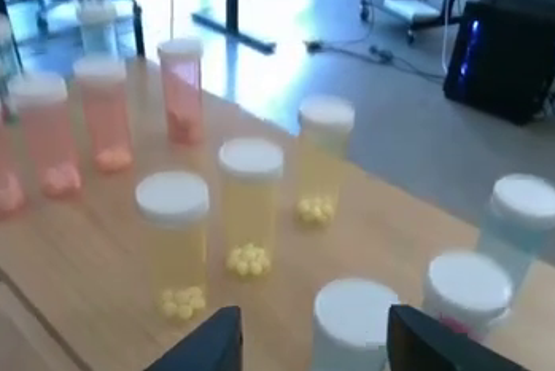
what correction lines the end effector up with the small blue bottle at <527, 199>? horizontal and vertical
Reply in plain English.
85 mm to the right and 1 mm up in the end effector's frame.
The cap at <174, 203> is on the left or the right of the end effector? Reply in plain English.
Looks like left.
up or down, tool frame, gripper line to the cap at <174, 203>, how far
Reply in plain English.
That's 3 mm up, gripper frame.
